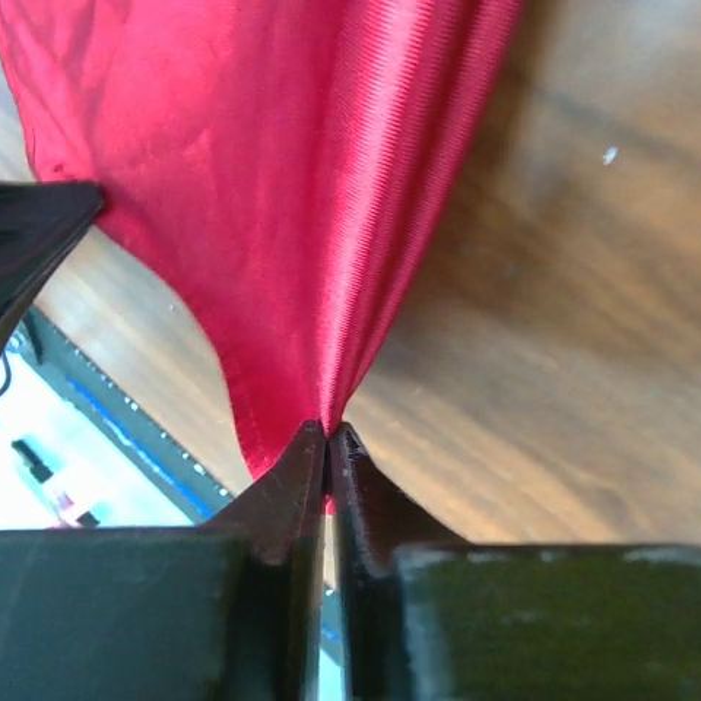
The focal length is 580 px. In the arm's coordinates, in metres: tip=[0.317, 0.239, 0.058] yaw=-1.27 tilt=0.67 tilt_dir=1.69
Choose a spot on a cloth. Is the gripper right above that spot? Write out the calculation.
Cloth: pixel (294, 190)
Going straight down, the gripper lands at: (427, 331)
Gap right in the image ≈ -0.047 m
Gap up in the image ≈ 0.035 m
Image right, in the arm's axes = (cos(yaw), sin(yaw)) = (cos(-1.27), sin(-1.27)) = (0.296, -0.955)
Image up, in the arm's axes = (-sin(yaw), cos(yaw)) = (0.955, 0.296)
Move = gap right × image right + gap up × image up = -0.047 × (0.296, -0.955) + 0.035 × (0.955, 0.296) = (0.020, 0.055) m
Goal = tip + move = (0.317, 0.239) + (0.020, 0.055) = (0.337, 0.294) m
Length of the move = √(0.020² + 0.055²) = 0.059 m
Lined up (within 0.02 m)? 0.059 ≥ 0.02, so no
